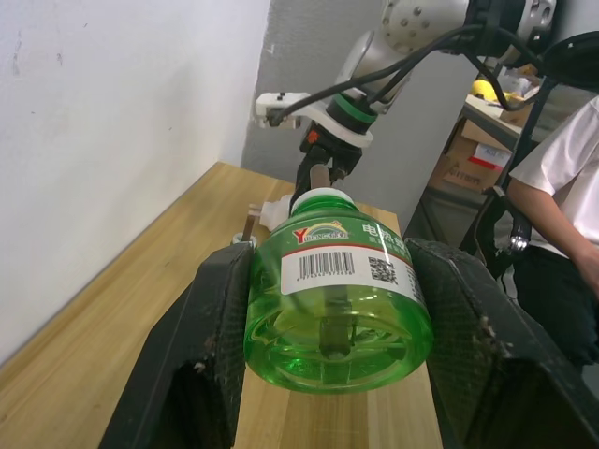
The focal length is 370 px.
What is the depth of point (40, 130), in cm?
21.3
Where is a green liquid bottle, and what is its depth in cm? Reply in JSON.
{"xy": [340, 322], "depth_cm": 7.1}
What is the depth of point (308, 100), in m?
0.313
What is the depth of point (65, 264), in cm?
27.7
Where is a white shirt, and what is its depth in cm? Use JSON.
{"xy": [560, 167], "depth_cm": 88.1}
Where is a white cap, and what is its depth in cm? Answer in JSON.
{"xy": [325, 191], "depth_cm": 11.3}
